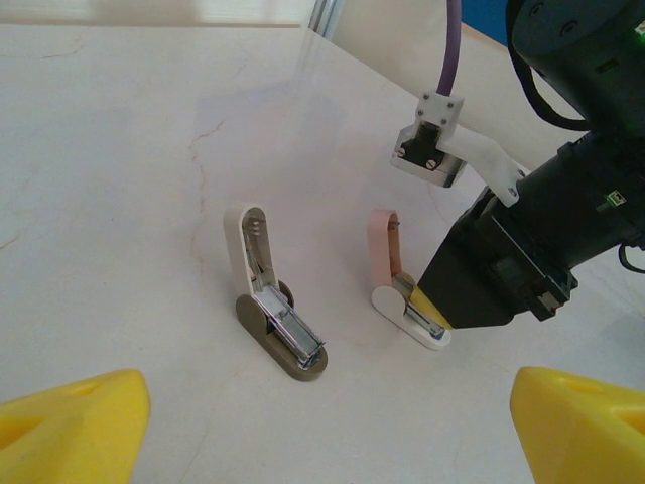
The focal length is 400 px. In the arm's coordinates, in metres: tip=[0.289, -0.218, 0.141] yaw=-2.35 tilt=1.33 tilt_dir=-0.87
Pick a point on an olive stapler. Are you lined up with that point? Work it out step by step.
Olive stapler: at (277, 323)
Where the gripper would land if lowered vertically: below the picture
Gap right in the picture ≈ 0.006 m
Gap up in the picture ≈ 0.100 m
Picture right, in the arm's axes = (cos(yaw), sin(yaw)) = (cos(-2.35), sin(-2.35)) = (-0.703, -0.711)
Picture up, in the arm's axes = (-sin(yaw), cos(yaw)) = (0.711, -0.703)
Move = gap right · picture right + gap up · picture up = 0.006 · (-0.703, -0.711) + 0.100 · (0.711, -0.703) = (0.067, -0.075) m
New position = tip + move = (0.289, -0.218) + (0.067, -0.075) = (0.356, -0.293) m
Length of the move = √(0.067² + (-0.075)²) = 0.101 m
Lined up (within 0.02 m)? 0.101 ≥ 0.02, so no
